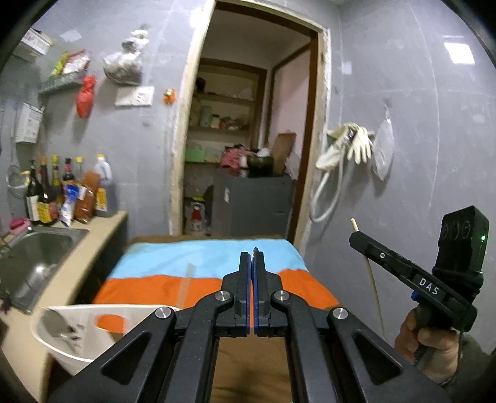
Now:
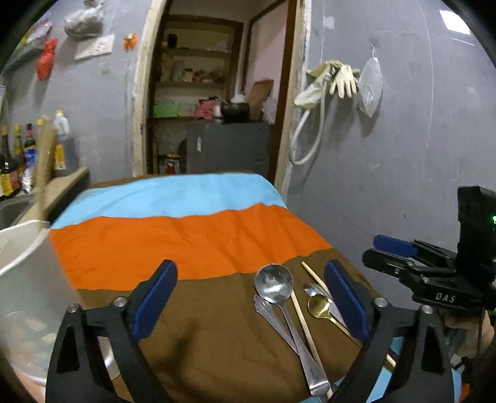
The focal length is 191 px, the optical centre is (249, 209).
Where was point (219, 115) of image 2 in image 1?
[244, 165]
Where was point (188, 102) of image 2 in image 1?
[214, 148]
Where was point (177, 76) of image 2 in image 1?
[205, 121]
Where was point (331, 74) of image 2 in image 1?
[349, 137]
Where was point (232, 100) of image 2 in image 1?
[258, 154]
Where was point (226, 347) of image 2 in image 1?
[268, 368]
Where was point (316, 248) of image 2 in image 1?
[327, 304]
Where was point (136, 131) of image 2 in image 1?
[174, 186]
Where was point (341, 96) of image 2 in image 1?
[357, 162]
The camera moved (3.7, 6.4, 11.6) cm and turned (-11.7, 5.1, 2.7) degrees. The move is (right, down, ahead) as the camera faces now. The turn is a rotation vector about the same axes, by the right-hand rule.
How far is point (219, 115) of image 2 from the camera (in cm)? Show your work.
Same point in image 1: (244, 165)
Lens distortion: too large to triangulate
Estimated depth ≈ 136.2 cm
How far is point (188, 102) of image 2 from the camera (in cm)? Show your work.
Same point in image 1: (214, 148)
Lens distortion: too large to triangulate
Estimated depth ≈ 172.5 cm
